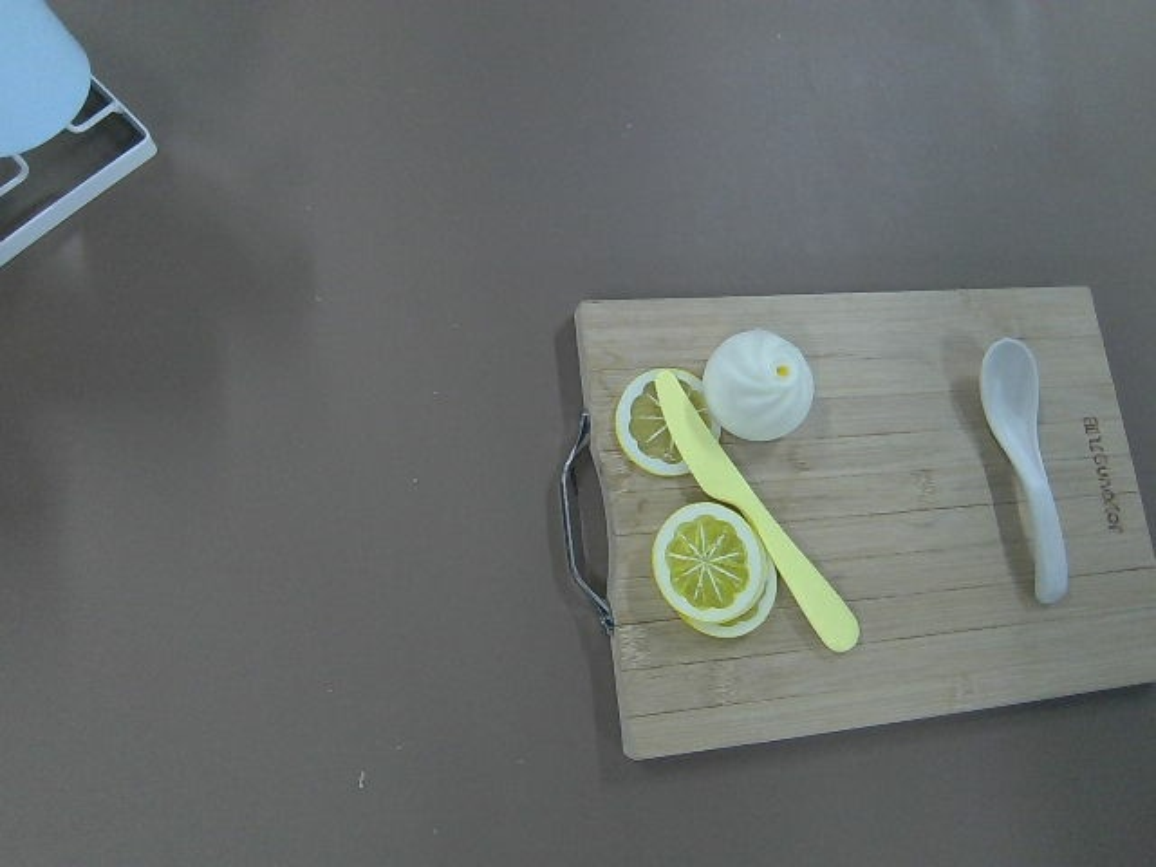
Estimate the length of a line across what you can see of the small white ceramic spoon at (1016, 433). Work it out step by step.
Real span ≈ 15.2 cm
Edge pixels: (1002, 338), (1043, 603)
Span in pixels = √((1043 - 1002)² + (603 - 338)²) = 268 px
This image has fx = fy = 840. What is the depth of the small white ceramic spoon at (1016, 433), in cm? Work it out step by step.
Distance = focal length · real span / span in pixels = 840 · 15.2 / 268 = 47.6 cm
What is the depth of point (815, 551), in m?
0.457
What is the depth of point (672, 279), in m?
0.490
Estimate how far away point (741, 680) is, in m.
0.432
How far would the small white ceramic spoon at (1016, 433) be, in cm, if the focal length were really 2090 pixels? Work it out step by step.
Distance = focal length · real span / span in pixels = 2090 · 15.2 / 268 = 118.5 cm
